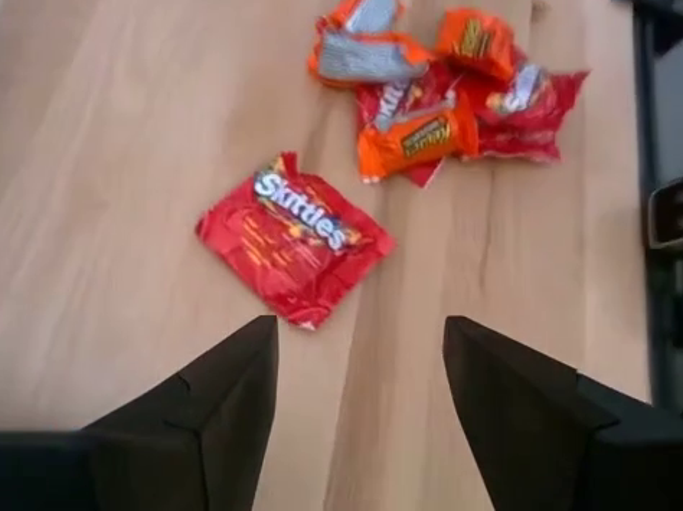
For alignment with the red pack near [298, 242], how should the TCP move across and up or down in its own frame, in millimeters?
25 millimeters left and 22 millimeters down

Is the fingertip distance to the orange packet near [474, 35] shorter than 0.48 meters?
yes

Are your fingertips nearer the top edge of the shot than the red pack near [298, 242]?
no

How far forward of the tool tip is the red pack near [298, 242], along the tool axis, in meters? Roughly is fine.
about 0.14 meters

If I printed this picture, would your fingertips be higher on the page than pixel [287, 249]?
no

